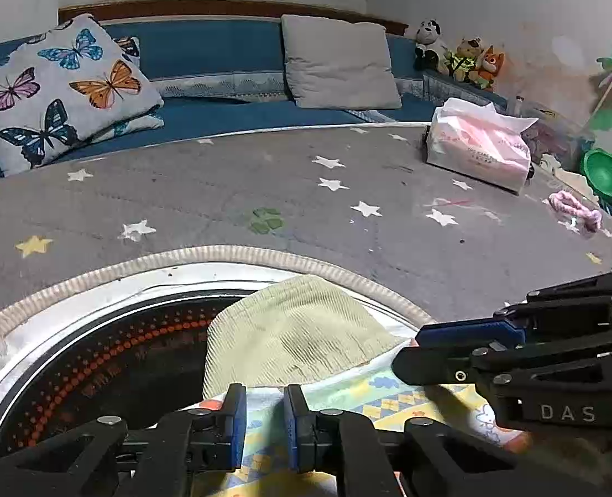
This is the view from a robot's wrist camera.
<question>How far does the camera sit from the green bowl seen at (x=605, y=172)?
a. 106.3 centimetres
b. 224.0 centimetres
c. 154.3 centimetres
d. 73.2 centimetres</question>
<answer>c</answer>
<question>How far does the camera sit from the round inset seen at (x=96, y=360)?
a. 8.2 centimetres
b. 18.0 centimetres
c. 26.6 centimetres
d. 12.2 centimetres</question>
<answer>b</answer>
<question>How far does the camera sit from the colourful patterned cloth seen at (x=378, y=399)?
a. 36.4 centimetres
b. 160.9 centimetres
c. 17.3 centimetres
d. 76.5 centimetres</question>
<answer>c</answer>
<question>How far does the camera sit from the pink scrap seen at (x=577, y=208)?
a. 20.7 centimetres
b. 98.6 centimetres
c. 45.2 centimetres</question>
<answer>c</answer>
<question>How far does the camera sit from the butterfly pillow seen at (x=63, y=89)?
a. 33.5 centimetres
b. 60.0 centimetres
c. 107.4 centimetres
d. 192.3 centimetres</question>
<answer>c</answer>
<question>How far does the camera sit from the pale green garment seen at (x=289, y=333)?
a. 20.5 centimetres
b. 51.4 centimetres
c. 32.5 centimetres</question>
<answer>a</answer>
